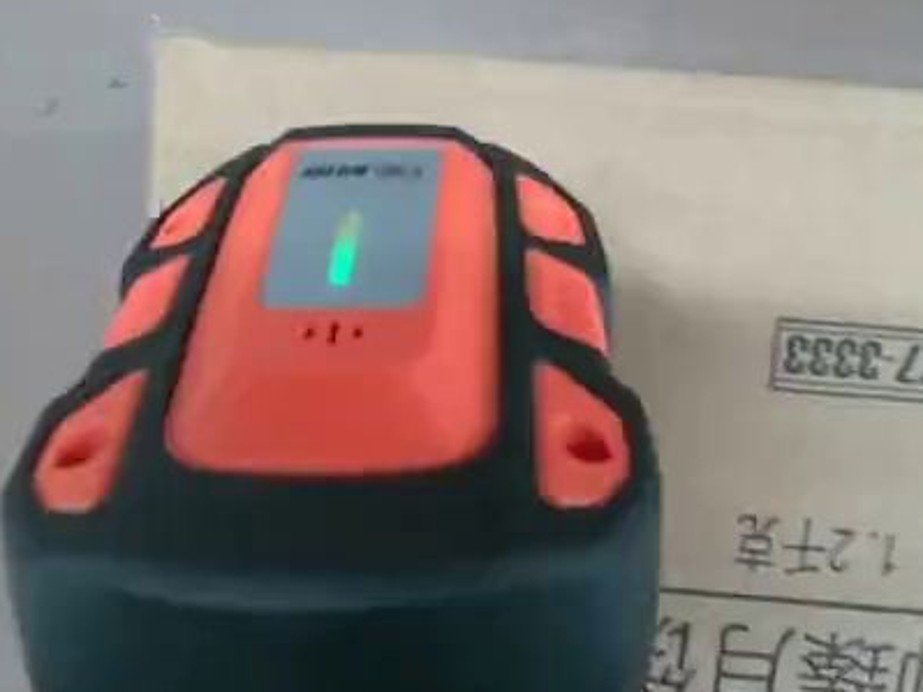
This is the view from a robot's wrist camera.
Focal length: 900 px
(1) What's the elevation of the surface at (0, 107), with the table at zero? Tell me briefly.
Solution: Its height is 0.000 metres.
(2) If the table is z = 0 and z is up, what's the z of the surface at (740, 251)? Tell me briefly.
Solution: It's 0.237 metres up.
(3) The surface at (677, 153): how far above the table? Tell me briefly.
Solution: Its height is 0.237 metres.
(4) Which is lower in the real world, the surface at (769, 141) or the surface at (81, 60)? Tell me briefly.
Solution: It's the surface at (81, 60).
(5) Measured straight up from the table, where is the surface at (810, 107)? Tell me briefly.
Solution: Its height is 0.237 metres.
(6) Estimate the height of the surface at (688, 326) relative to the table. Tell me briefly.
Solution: It's 0.237 metres up.
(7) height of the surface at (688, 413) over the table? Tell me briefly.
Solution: It's 0.237 metres up.
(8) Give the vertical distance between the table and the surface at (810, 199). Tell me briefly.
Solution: It's 0.237 metres up.
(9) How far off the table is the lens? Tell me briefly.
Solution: The camera is at 0.416 metres.
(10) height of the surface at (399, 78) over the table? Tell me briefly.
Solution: It's 0.236 metres up.
